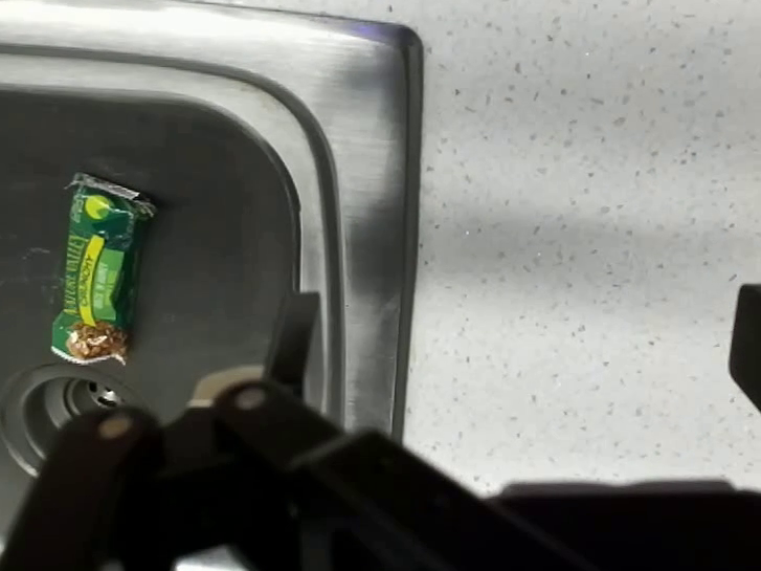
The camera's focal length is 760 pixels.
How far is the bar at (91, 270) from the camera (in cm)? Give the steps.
Physical size ≈ 4.1 cm
Edge pixels: (64, 265), (134, 279)
Size in the image = √((134 - 64)² + (279 - 265)²) = 71 px
Depth = focal length × physical size / size in the image = 760 × 4.1 / 71 = 43.9 cm
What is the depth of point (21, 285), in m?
0.494
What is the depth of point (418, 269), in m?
0.325
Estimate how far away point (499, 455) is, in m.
0.364
